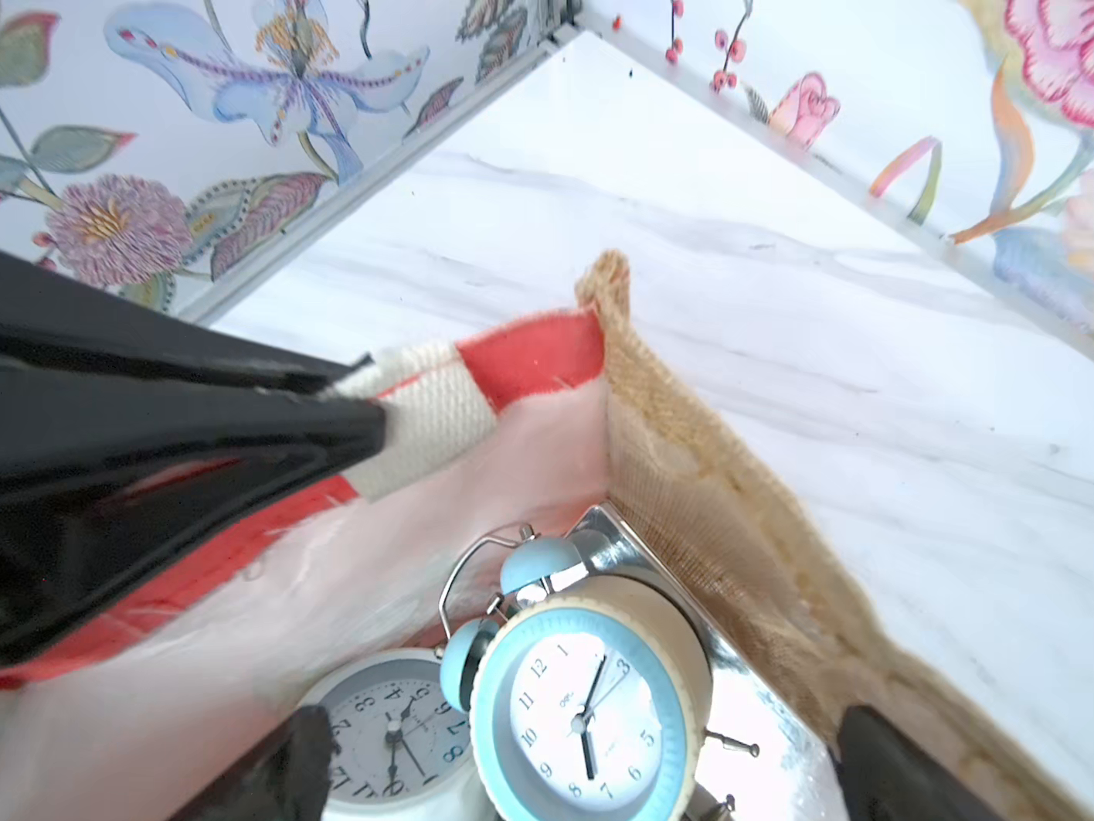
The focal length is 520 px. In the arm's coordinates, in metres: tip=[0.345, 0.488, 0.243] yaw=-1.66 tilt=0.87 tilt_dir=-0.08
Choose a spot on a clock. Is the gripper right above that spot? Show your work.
Clock: pixel (585, 732)
Spot straight below the gripper: (588, 714)
Gap right in the picture ≈ -0.001 m
Gap up in the picture ≈ -0.006 m
Picture right, in the arm's axes = (cos(yaw), sin(yaw)) = (cos(-1.66), sin(-1.66)) = (-0.089, -0.996)
Picture up, in the arm's axes = (-sin(yaw), cos(yaw)) = (0.996, -0.089)
Move = gap right * picture right + gap up * picture up = -0.001 * (-0.089, -0.996) + (-0.006) * (0.996, -0.089) = (-0.006, 0.002) m
Goal = tip + move = (0.345, 0.488) + (-0.006, 0.002) = (0.339, 0.490) m
Length of the move = sqrt((-0.006)^2 + 0.002^2) = 0.006 m
Lined up (within 0.02 m)? 0.006 < 0.02, so yes
